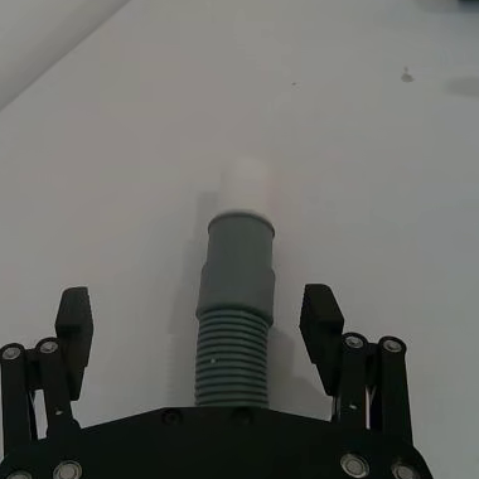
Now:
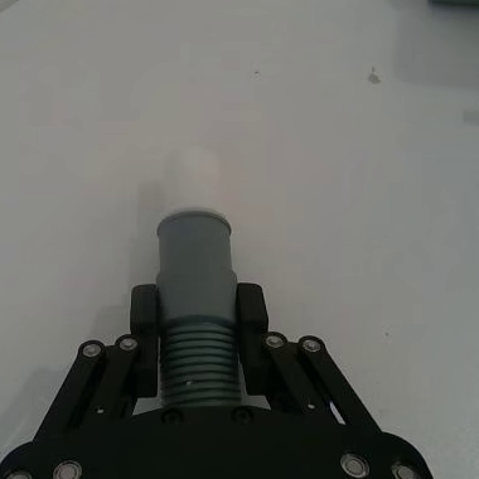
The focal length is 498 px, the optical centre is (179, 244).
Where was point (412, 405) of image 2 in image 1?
[458, 373]
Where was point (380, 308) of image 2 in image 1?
[422, 287]
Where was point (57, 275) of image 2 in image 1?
[126, 275]
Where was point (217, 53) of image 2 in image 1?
[257, 70]
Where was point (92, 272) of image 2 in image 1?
[157, 271]
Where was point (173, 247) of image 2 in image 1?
[225, 241]
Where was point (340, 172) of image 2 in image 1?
[379, 166]
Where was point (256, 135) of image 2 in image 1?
[297, 140]
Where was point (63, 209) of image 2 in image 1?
[128, 219]
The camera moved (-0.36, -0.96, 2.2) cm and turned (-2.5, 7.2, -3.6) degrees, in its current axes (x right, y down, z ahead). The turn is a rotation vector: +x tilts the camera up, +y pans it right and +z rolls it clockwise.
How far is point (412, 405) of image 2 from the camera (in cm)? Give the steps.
Same point in image 1: (458, 373)
Lens distortion: small
Without the rotation = (458, 373) rotated by (2.5, -7.2, 3.6) degrees = (371, 358)
Disparity in y = 358 − 405 = -47 px
Pixels from centre = 358 − 244 = 114 px
Depth = (focal length × move down − pixels from centre × move ahead) / disparity = (498 × (-0.96) − 114 × 2.2) / (-47) = (-478.08 − 250.8) / (-47) = -728.88 / (-47) = 15.5 cm
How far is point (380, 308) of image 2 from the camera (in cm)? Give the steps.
Same point in image 1: (422, 287)
Lens distortion: small
Without the rotation = (422, 287) rotated by (2.5, -7.2, 3.6) degrees = (346, 276)
Disparity in x = 346 − 380 = -34 px
Pixels from centre = 346 − 179 = 167 px
Depth = (focal length × move right − pixels from centre × move ahead) / disparity = (498 × (-0.36) − 167 × 2.2) / (-34) = (-179.28 − 367.4) / (-34) = -546.68 / (-34) = 16.1 cm
